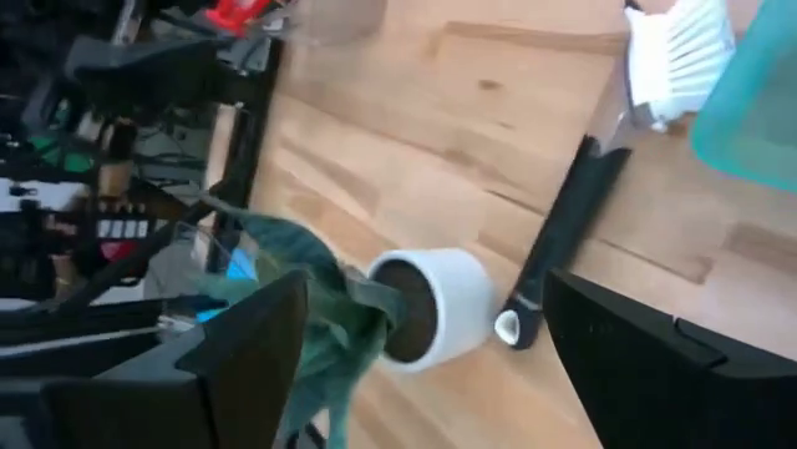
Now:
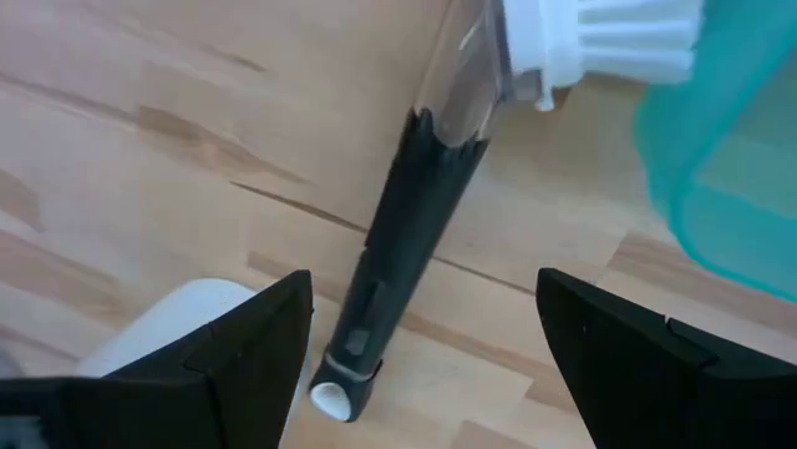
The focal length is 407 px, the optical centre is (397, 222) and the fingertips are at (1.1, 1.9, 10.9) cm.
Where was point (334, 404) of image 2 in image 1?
[509, 332]
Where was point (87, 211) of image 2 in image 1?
[400, 205]
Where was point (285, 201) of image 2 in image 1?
[510, 200]
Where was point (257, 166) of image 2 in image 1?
[498, 179]
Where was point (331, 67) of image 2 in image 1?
[548, 125]
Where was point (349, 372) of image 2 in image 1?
[526, 302]
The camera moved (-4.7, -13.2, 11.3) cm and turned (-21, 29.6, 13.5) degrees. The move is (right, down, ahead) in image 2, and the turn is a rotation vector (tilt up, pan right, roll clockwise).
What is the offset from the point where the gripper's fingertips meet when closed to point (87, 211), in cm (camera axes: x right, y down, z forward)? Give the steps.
Same point in image 1: (400, 205)
Lens distortion: small
Corrected for the turn = (400, 205) rotated by (21, -29.6, -13.5) degrees = (131, 57)
Shift in y = 57 - 211 = -154 px
Pixels from centre = 57 - 222 = -165 px
Depth = (focal length * move down - pixels from centre * move ahead) / shift = (407 * (-13.2) - (-165) * 11.3) / (-154) = (-5372.4 - (-1864.5)) / (-154) = -3507.9 / (-154) = 22.8 cm
Right of the camera ≈ -17.6 cm
Down from the camera ≈ -0.6 cm
Offset = (right, down, depth) - fingertips = (-17.6, -0.6, 22.8) - (1.1, 1.9, 10.9) = (-18.7, -2.5, 11.9) cm
If I closed now, would that point be between the fingertips? no
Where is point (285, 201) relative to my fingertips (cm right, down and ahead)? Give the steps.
Same point in image 1: (510, 200)
Lens distortion: small
Corrected for the turn = (510, 200) rotated by (21, -29.6, -13.5) degrees = (266, 35)
Shift in y = 35 - 201 = -166 px
Pixels from centre = 35 - 222 = -187 px
Depth = (focal length * move down - pixels from centre * move ahead) / shift = (407 * (-13.2) - (-187) * 11.3) / (-166) = (-5372.4 - (-2113.1)) / (-166) = -3259.3 / (-166) = 19.6 cm
Right of the camera = (x - centre x) * depth / focal length = (285 - 397) * 19.6 / 407 = -5.4 cm
Down from the camera = (y - centre y) * depth / focal length = (201 - 222) * 19.6 / 407 = -1.0 cm
Offset = (right, down, depth) - fingertips = (-5.4, -1.0, 19.6) - (1.1, 1.9, 10.9) = (-6.5, -2.9, 8.7) cm
If I closed now, would that point be between the fingertips? no
